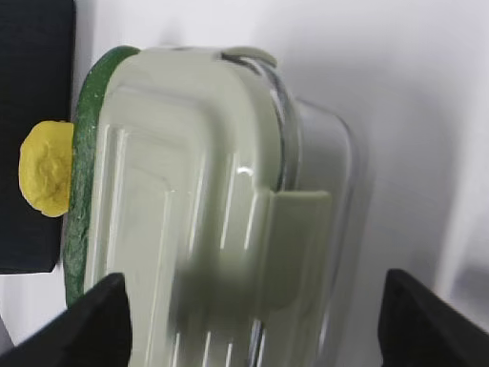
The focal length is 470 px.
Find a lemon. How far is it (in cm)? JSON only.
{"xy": [46, 155], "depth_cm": 32.0}
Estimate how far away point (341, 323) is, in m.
0.160
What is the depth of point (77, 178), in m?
0.247
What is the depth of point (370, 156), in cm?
15.0
